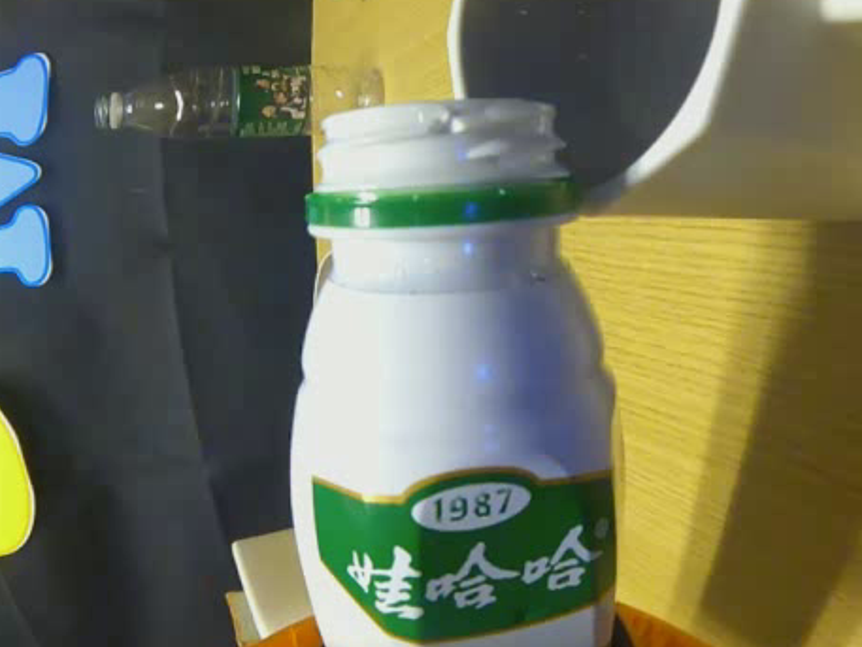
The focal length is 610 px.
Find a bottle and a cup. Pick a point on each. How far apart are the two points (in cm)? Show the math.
Bottle: at (457, 464), depth ≈ 8.1 cm
Cup: at (770, 78), depth ≈ 7.4 cm
Difference across the image ≈ 7.9 cm
Depth difference = 8.1 − 7.4 = 0.7 cm
Straight-line distance = √(difference across the image² + depth difference²) = √(7.9² + 0.7²) = 7.9 cm
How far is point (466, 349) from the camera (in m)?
0.081
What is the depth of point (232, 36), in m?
0.665
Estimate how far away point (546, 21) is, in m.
0.130
